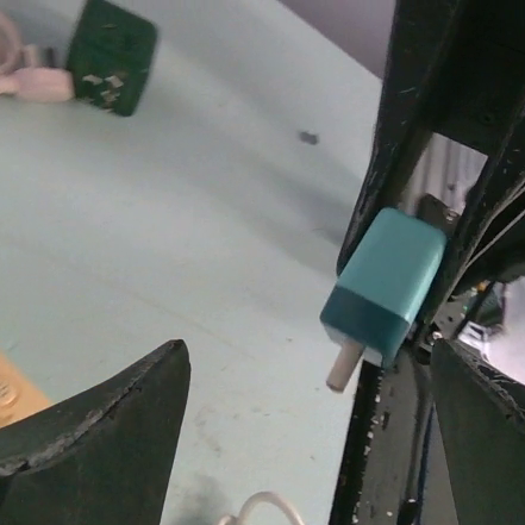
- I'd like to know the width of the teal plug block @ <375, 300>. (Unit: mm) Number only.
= 26
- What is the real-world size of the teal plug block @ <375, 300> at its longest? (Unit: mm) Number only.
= 45
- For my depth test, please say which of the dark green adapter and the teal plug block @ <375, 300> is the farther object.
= dark green adapter
